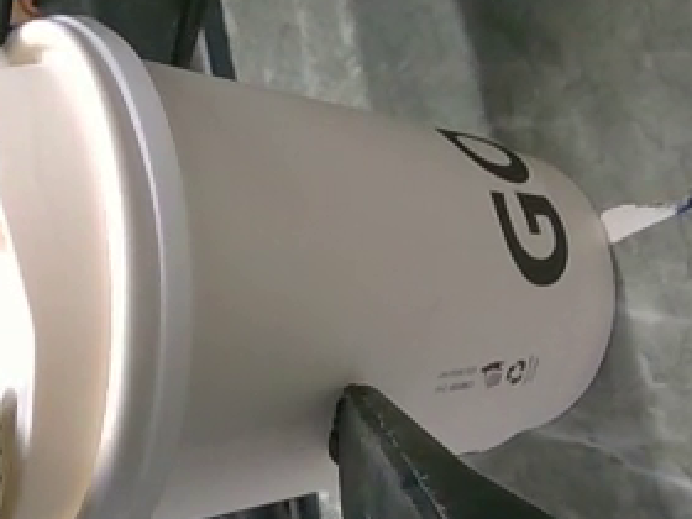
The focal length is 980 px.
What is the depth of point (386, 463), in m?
0.112
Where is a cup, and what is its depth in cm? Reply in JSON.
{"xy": [171, 258], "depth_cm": 12.1}
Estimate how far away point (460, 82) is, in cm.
22.2
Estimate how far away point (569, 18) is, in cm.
19.5
